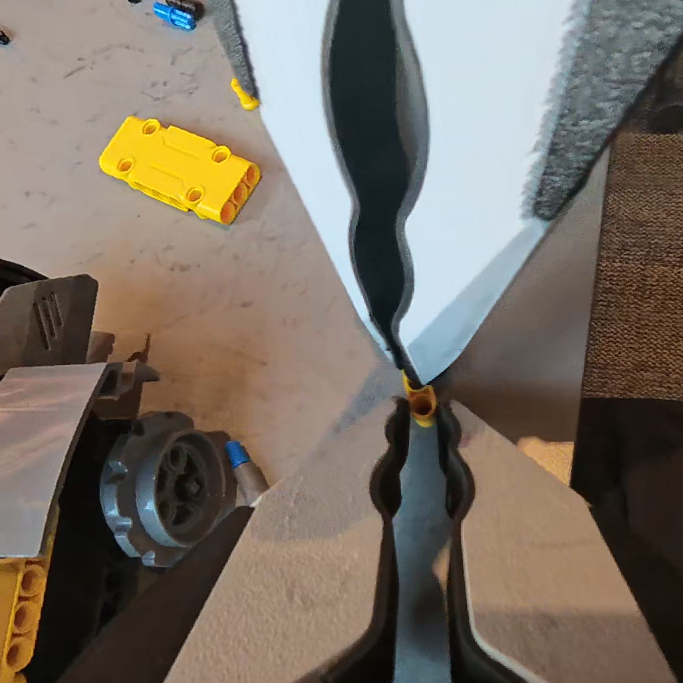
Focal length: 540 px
Tell me the distance from the viewpoint to the spot at 596,88. Give it in centimetres. 6.7 cm
How far back is the spot at 604,314 relative to the spot at 99,147, as seen by the camera? Give it in centimetres. 59.5 cm
depth check: the spot at 246,200 beyond the spot at 480,575? Yes
From this vantage point, how far off is the spot at 423,632? Give it in centimetres. 12.6 cm
Estimate the distance that separates the spot at 596,88 and the spot at 604,314. Give it in centimetres. 86.5 cm
